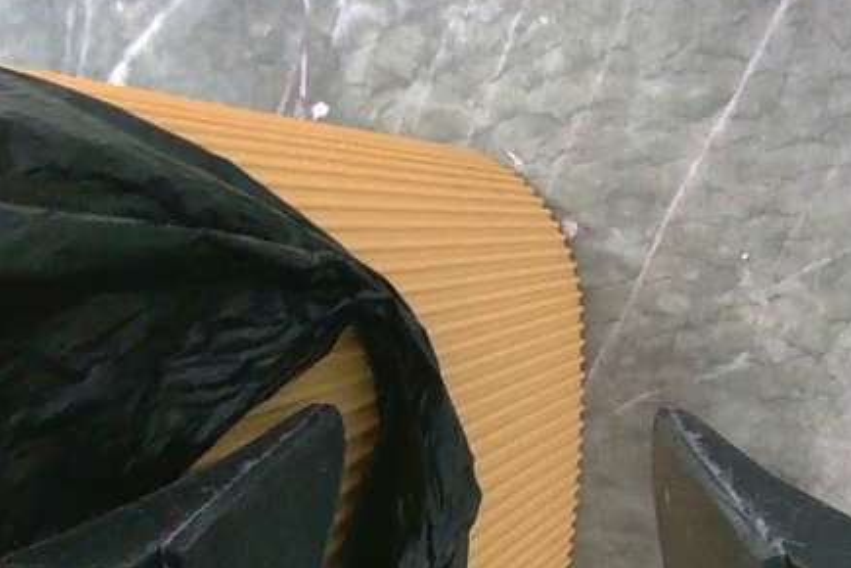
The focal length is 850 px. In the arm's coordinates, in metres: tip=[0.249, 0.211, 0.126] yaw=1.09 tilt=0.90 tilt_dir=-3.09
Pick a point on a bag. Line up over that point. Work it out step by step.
Bag: at (10, 292)
Spot straight below the gripper: (725, 340)
Error right in the image: about -0.021 m
Error up in the image: about 0.027 m
Image right, in the arm's axes = (cos(yaw), sin(yaw)) = (cos(1.09), sin(1.09)) = (0.462, 0.887)
Image up, in the arm's axes = (-sin(yaw), cos(yaw)) = (-0.887, 0.462)
Move = error right * image right + error up * image up = -0.021 * (0.462, 0.887) + 0.027 * (-0.887, 0.462) = (-0.034, -0.006) m
New position = tip + move = (0.249, 0.211) + (-0.034, -0.006) = (0.215, 0.205) m
Distance to move = sqrt((-0.034)^2 + (-0.006)^2) = 0.035 m
Lined up to begin with (within 0.02 m)? 0.035 >= 0.02, so no
